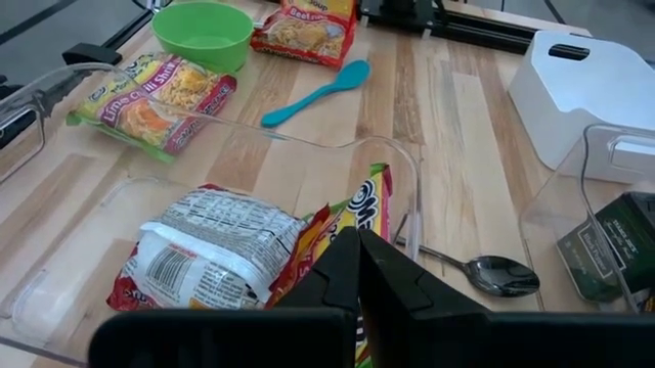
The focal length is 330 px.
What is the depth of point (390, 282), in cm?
6.8
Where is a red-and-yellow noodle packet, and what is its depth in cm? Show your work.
Location: (305, 34)
Endpoints: (268, 18), (353, 35)
Apparent size = √((353 - 268)² + (35 - 18)²) = 87 px
True size ≈ 12.2 cm
Distance = focal length × true size / apparent size = 330 × 12.2 / 87 = 46.3 cm
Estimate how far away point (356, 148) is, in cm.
37.0
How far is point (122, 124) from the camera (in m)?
0.30
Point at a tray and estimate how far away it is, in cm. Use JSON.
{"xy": [85, 187], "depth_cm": 29.1}
